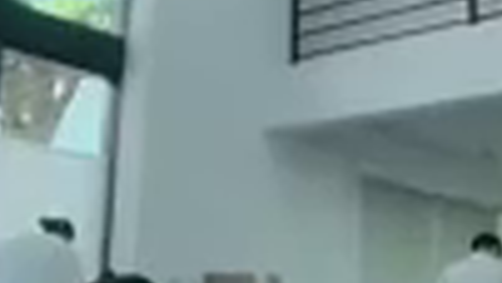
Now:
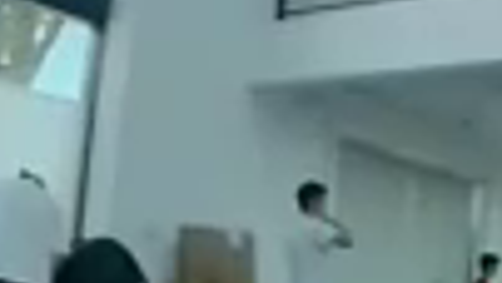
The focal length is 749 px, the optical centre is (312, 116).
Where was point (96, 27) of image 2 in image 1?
[113, 81]
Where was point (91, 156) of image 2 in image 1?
[114, 210]
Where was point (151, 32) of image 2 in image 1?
[166, 83]
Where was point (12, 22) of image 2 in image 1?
[29, 81]
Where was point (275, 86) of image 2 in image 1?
[292, 129]
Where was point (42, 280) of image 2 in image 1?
out of view
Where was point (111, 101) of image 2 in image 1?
[131, 154]
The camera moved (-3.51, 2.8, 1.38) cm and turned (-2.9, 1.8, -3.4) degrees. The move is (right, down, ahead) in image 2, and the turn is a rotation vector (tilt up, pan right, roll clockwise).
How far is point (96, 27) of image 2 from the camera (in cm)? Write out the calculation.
Match in image 1: (113, 81)
Lens distortion: small
Corrected for the turn = (113, 81) rotated by (2.9, -1.8, 3.4) degrees = (90, 30)
Disparity in x = 90 - 96 = -6 px, too small to triangulate
Estimated depth ≈ 457.9 cm
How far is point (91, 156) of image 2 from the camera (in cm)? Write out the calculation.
Match in image 1: (114, 210)
Lens distortion: small
Corrected for the turn = (114, 210) rotated by (2.9, -1.8, 3.4) degrees = (85, 160)
Disparity in x = 85 - 91 = -6 px, too small to triangulate
Estimated depth ≈ 440.5 cm
